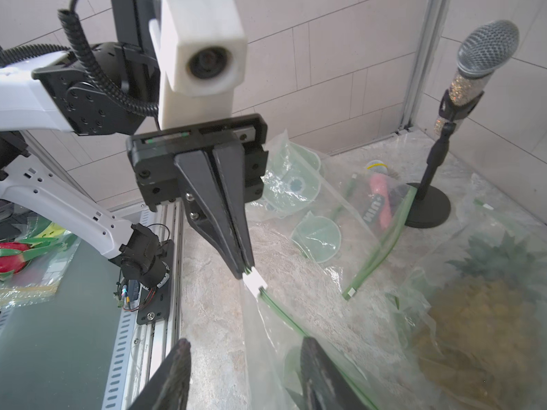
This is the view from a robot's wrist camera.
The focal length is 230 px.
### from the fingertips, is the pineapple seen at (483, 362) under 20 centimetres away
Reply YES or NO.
NO

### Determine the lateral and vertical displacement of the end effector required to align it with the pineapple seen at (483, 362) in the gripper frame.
right by 25.8 centimetres, down by 15.5 centimetres

